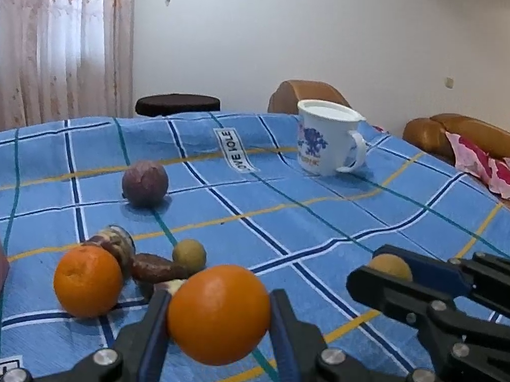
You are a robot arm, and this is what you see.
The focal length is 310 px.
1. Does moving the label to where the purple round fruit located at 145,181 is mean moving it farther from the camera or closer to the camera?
closer
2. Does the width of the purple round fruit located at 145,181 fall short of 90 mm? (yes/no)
Yes.
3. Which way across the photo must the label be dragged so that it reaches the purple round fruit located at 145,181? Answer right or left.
left
